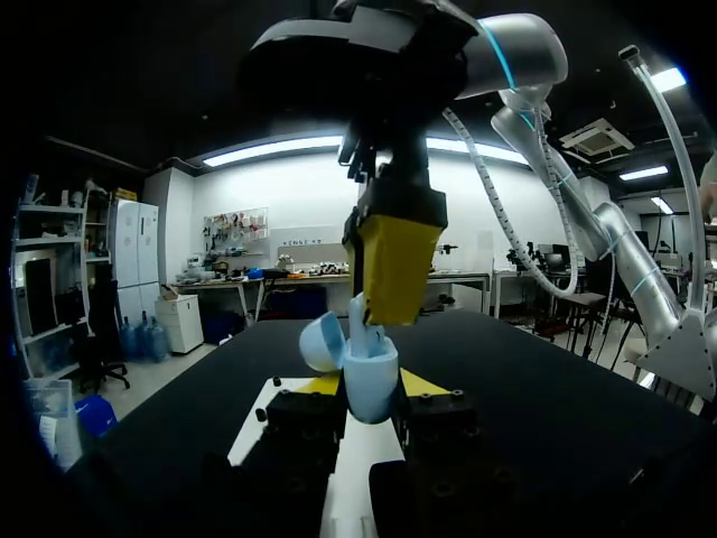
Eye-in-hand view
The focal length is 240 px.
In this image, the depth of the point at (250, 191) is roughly 292 centimeters.
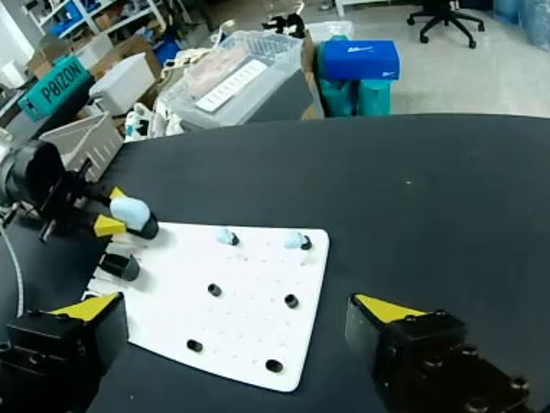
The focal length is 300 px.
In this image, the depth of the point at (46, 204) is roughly 30 centimeters.
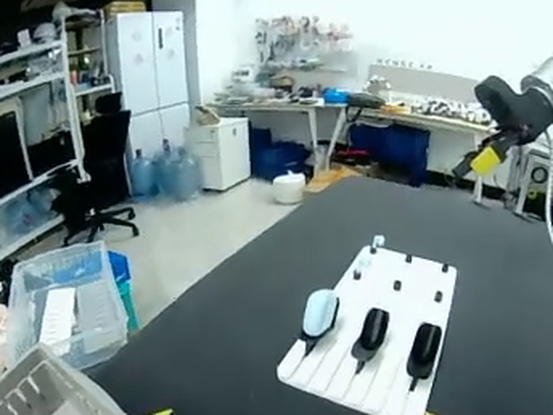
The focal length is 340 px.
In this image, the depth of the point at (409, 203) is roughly 74 centimeters.
